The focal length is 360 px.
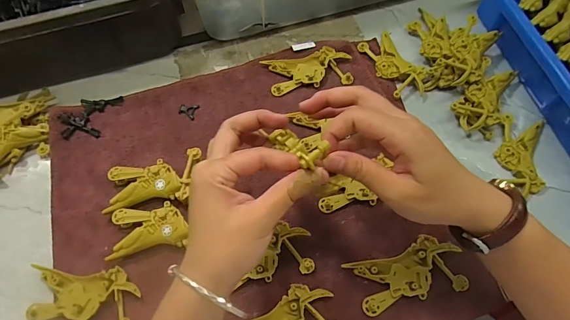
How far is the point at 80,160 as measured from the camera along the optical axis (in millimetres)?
394

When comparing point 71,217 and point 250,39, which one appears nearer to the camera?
point 71,217

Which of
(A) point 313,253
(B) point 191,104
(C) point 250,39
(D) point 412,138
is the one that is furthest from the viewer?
(C) point 250,39

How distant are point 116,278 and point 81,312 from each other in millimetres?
39

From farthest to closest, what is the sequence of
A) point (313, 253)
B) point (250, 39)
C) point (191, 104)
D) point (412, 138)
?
point (250, 39)
point (191, 104)
point (313, 253)
point (412, 138)

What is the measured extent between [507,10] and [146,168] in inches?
16.96

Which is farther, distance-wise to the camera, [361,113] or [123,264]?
[123,264]

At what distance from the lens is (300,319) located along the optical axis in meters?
0.315

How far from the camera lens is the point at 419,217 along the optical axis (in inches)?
9.69

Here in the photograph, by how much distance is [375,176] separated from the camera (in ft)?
0.807

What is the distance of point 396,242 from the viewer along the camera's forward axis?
0.354 meters

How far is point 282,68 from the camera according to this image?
0.435 meters

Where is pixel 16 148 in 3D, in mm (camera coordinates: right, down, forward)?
(-291, -12, 393)

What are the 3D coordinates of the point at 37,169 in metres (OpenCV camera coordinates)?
(-0.276, 0.011, 0.405)

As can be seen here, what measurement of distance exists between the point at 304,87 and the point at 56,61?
0.293m

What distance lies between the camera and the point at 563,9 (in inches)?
16.27

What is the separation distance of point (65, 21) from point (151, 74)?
0.358 feet

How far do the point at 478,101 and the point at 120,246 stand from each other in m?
0.398

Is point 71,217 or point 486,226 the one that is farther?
point 71,217

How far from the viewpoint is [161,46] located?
0.454 metres

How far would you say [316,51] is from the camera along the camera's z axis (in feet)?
1.449

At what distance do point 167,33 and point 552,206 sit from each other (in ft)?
1.596

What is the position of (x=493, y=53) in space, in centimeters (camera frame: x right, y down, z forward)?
(26.3, -13.5, 45.8)
